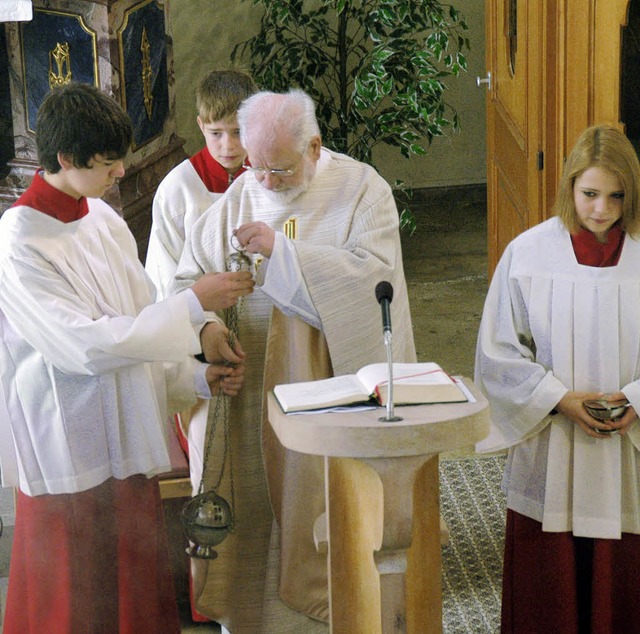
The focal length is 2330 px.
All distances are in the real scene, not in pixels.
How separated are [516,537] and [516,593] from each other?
0.16 metres

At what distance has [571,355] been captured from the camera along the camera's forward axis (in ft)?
21.1

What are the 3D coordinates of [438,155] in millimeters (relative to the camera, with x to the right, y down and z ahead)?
(1034, -1409, 20376)

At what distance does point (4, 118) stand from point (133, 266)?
5.82m

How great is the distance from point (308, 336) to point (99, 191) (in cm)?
110

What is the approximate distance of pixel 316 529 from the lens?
635cm

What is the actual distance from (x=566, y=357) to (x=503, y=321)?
10.2 inches

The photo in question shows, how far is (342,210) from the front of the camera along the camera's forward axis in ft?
22.6

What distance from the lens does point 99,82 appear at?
11554 millimetres

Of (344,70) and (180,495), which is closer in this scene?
(180,495)

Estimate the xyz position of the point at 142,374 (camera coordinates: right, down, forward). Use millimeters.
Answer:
(-471, 153, 6196)

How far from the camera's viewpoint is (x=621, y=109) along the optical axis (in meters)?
9.11

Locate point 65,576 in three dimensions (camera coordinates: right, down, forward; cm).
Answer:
(-67, 69, 618)

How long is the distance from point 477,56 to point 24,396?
14.1m

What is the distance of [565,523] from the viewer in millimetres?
6472

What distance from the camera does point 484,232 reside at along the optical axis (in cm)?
1898

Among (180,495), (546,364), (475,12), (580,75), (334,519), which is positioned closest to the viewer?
(334,519)

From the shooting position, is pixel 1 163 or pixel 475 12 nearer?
pixel 1 163

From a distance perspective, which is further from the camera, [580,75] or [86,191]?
[580,75]

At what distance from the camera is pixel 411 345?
7.23 meters

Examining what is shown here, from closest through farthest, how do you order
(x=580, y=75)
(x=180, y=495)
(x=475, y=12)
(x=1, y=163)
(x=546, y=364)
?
(x=546, y=364) → (x=180, y=495) → (x=580, y=75) → (x=1, y=163) → (x=475, y=12)

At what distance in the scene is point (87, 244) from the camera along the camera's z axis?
610cm

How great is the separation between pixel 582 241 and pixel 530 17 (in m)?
4.03
